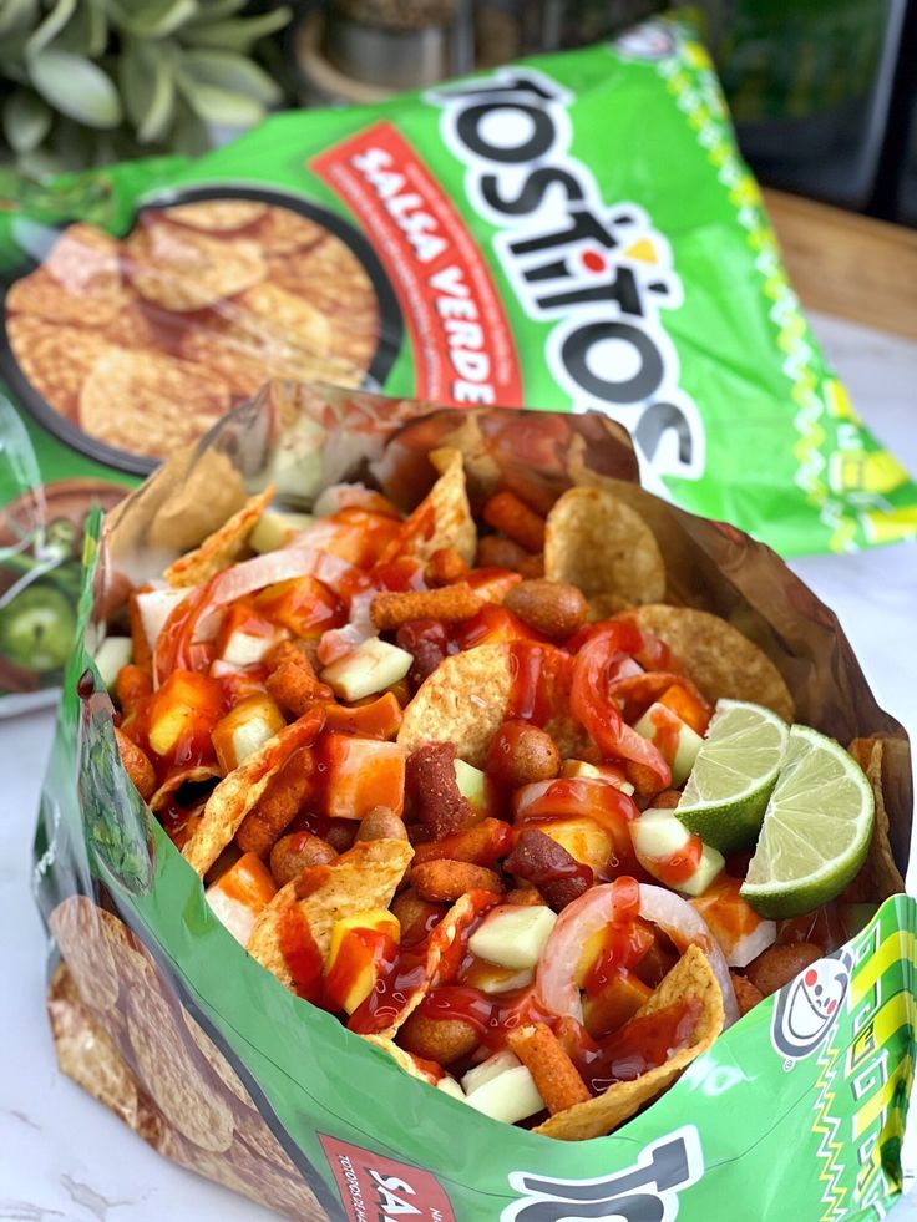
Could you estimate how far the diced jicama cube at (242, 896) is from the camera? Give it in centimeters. 55.1
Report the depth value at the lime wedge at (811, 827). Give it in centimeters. 55.4
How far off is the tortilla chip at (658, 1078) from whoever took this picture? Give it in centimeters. 50.0
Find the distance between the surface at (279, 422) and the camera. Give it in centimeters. 65.3
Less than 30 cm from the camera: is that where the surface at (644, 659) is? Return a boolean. False
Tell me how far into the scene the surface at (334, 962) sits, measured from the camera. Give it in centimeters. 54.2
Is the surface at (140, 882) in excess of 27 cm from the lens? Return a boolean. True
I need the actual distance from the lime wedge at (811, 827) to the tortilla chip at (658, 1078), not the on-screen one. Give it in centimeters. 8.2
